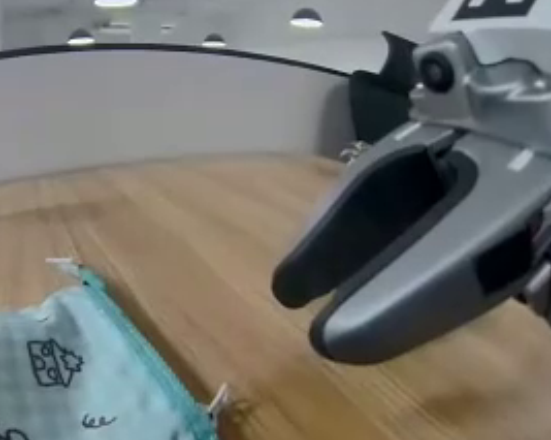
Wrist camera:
Input: Next: pixel <391, 69> or pixel <240, 226>, which is closer to the camera?
Output: pixel <240, 226>
Input: Next: pixel <246, 19> or pixel <172, 281>, which is closer to the camera?
Output: pixel <172, 281>
Input: Next: pixel <188, 294> or pixel <275, 428>, which is closer to the camera?
Output: pixel <275, 428>
Input: I'm checking: pixel <322, 220> further than 0.35 m from the camera?
Output: no
Input: Kindly provide the distance between pixel <188, 294> and pixel <322, 220>. Report lengths in meters.
Output: 0.114 m
Input: Tell me how far it is between pixel <246, 19> and pixel <275, 428>. Report lengths in meters.
Output: 7.604 m
